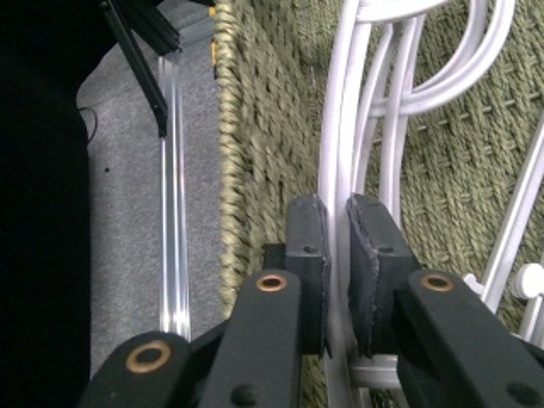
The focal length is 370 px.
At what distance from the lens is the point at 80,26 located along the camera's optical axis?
1098 millimetres

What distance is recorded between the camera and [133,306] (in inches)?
39.21

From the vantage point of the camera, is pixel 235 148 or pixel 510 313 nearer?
pixel 235 148

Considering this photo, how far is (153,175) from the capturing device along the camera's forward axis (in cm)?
110.3

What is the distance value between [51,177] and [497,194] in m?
1.141

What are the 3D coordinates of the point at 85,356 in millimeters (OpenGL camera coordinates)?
(-511, -420, -1043)

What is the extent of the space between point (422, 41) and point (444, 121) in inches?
2.27

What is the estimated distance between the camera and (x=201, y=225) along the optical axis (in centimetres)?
99.9

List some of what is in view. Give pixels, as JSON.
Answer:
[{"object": "hanger", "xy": [335, 128]}]

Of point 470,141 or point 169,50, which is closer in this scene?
point 470,141

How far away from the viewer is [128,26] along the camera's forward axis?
109.2 centimetres

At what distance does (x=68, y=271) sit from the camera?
104.1cm

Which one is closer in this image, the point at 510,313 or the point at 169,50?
the point at 510,313

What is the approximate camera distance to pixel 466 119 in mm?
200

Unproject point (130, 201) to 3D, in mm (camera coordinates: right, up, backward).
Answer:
(-415, 8, -1109)

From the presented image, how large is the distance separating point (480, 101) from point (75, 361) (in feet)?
3.738

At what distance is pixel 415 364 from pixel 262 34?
0.154 metres

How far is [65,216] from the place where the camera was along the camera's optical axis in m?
1.069
